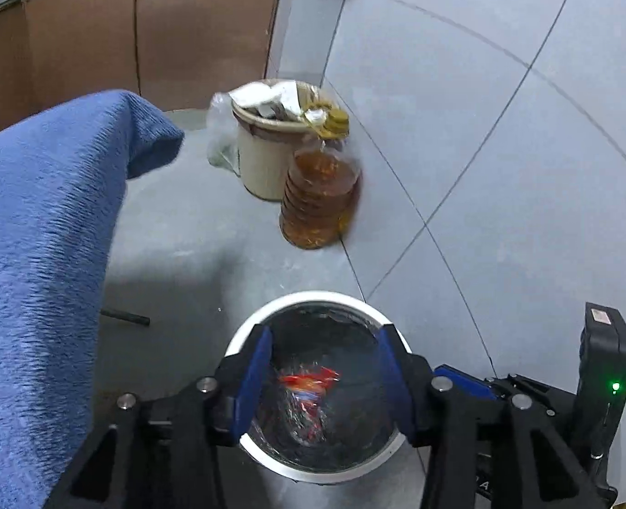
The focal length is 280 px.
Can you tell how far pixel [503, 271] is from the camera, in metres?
0.296

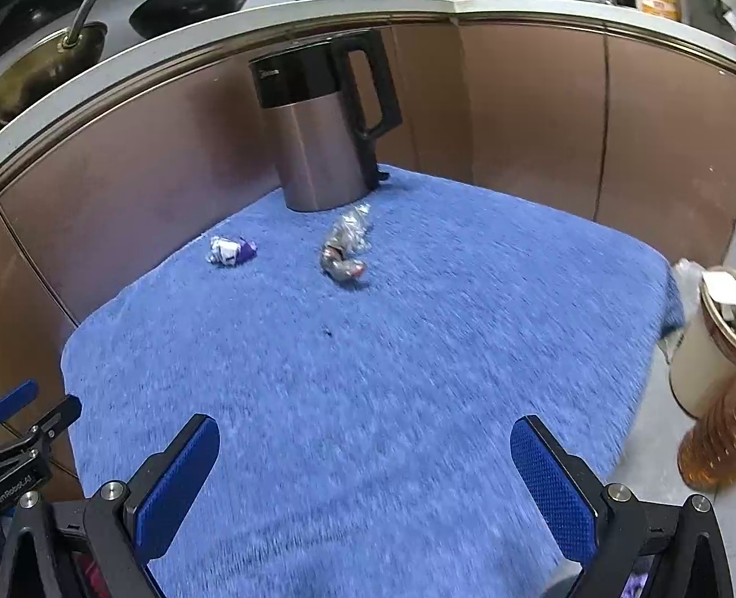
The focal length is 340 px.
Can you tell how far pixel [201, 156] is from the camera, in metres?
0.484

